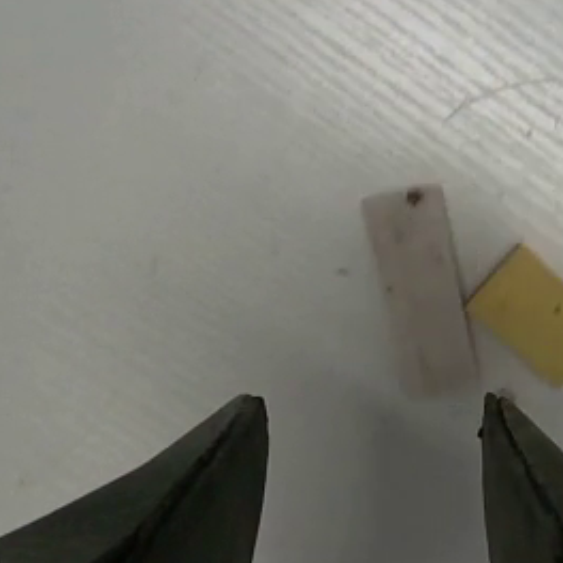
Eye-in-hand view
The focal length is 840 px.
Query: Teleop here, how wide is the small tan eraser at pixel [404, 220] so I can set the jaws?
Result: From the image, the width of the small tan eraser at pixel [404, 220] is estimated at 2.0 cm.
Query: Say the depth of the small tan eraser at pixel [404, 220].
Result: The distance from the camera to the small tan eraser at pixel [404, 220] is 21.1 cm.
